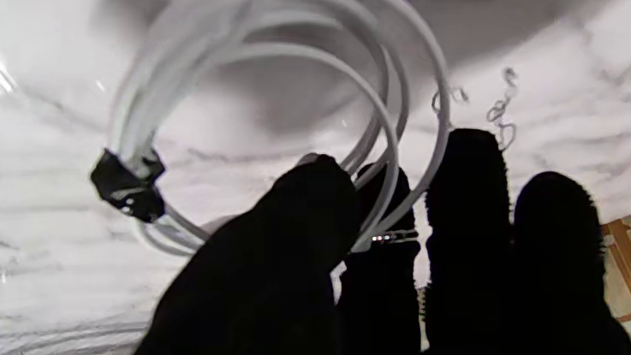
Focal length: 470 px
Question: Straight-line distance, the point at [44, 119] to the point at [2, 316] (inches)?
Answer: 8.5 inches

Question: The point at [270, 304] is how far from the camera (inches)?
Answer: 2.6 inches

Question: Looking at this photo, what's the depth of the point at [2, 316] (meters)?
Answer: 0.274 meters

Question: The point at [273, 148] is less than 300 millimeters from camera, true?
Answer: yes

